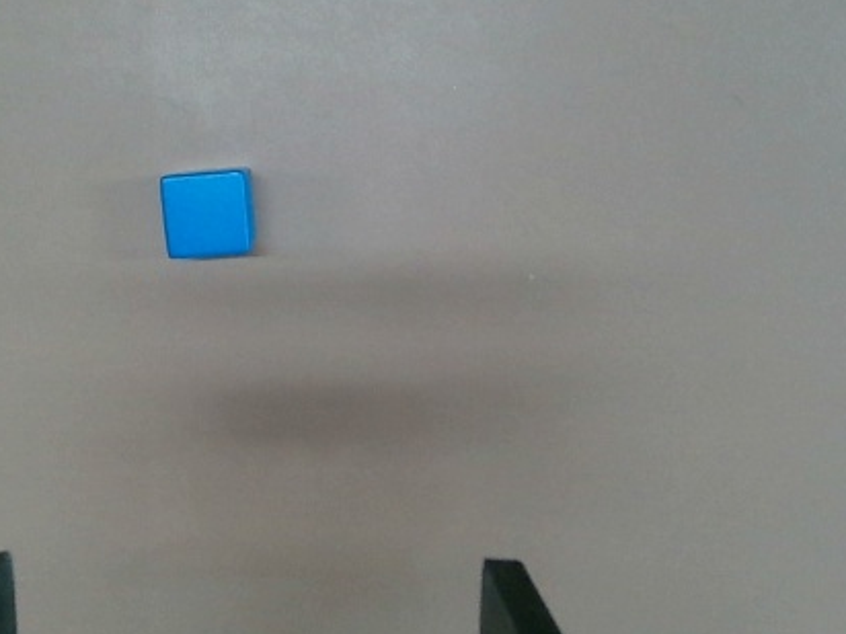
Straight-line range from the fingertips to the blue cube: 33.0 centimeters.
